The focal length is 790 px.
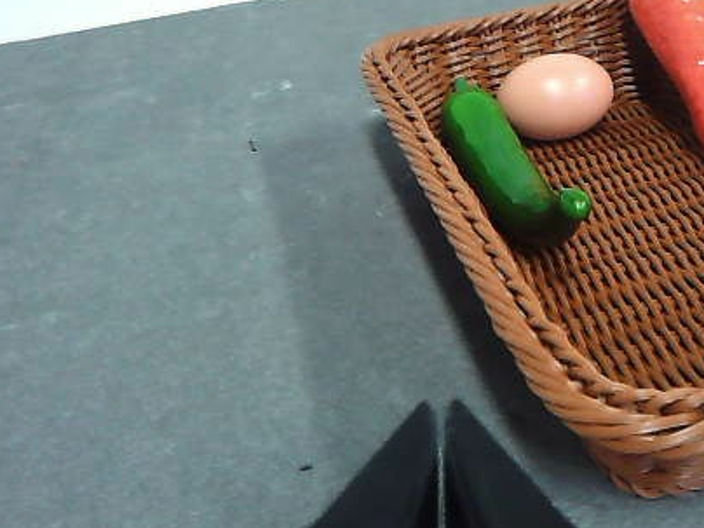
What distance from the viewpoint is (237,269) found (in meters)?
0.376

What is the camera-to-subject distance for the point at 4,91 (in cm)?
60.9

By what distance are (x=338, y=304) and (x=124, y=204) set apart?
0.160 meters

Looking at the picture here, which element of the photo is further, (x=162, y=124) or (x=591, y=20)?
(x=162, y=124)

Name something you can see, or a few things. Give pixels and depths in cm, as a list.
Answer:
- pinkish egg (555, 94): 37.9 cm
- green cucumber (507, 162): 34.2 cm
- carrot (703, 58): 35.9 cm

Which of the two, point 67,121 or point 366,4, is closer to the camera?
point 67,121

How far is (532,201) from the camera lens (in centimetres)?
32.0

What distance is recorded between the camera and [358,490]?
0.308ft

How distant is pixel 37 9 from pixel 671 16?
53.3cm

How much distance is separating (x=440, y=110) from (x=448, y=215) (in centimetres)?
16.1

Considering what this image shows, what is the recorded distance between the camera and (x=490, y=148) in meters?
0.353

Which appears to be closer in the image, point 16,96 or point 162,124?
point 162,124

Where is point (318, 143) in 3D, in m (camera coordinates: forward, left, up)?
(0.468, 0.020, 0.071)

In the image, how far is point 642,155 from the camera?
1.240 ft

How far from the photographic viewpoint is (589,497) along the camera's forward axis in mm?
245

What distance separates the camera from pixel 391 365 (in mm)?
308

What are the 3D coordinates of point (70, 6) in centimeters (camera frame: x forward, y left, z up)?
(69.3, 23.5, 21.8)

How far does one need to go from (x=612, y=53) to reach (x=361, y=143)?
0.498ft
